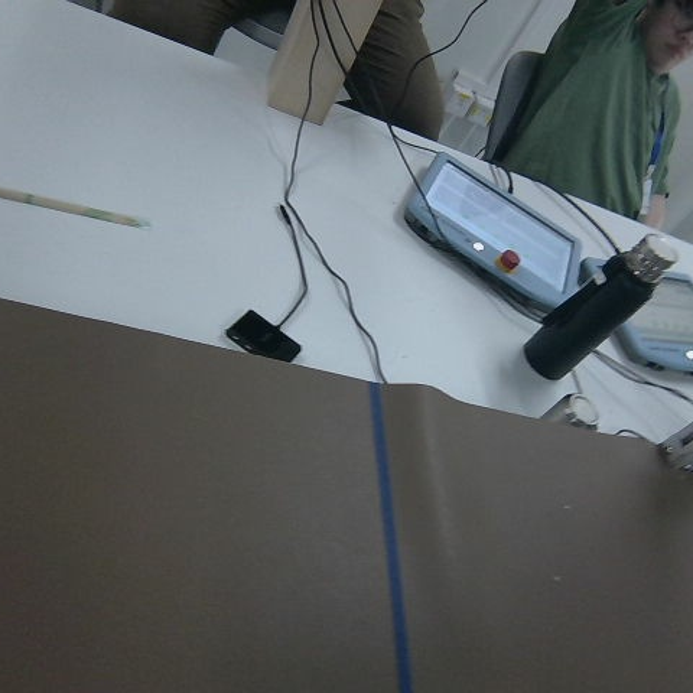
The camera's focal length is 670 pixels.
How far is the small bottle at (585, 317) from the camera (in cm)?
84.3
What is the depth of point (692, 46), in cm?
152.6
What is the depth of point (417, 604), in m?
0.486
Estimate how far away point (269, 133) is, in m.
0.969
